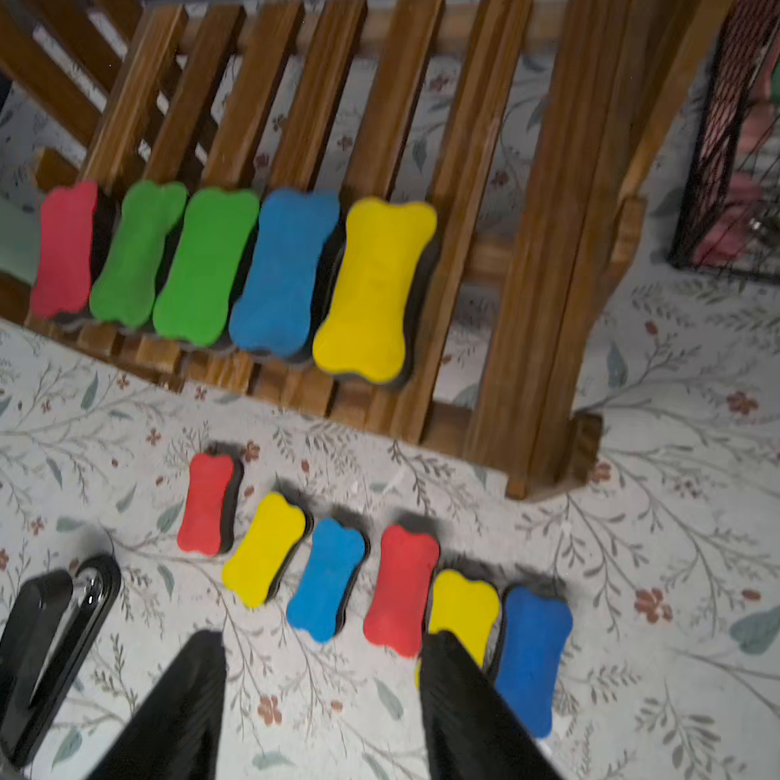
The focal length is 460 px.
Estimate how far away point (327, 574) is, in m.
0.308
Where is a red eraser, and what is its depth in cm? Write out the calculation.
Position in the image: (408, 561)
Edge pixels: (376, 586), (428, 596)
Apparent size = √((428 − 376)² + (596 − 586)²) = 53 px
Physical size ≈ 3.3 cm
Depth = focal length × physical size / apparent size = 460 × 3.3 / 53 = 28.6 cm
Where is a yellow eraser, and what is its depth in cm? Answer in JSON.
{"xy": [249, 575], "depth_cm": 32.3}
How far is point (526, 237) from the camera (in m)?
0.187
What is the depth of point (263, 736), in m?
0.314
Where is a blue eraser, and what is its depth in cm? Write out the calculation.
Position in the image: (317, 609)
Edge pixels: (303, 573), (349, 589)
Apparent size = √((349 − 303)² + (589 − 573)²) = 49 px
Physical size ≈ 3.3 cm
Depth = focal length × physical size / apparent size = 460 × 3.3 / 49 = 31.0 cm
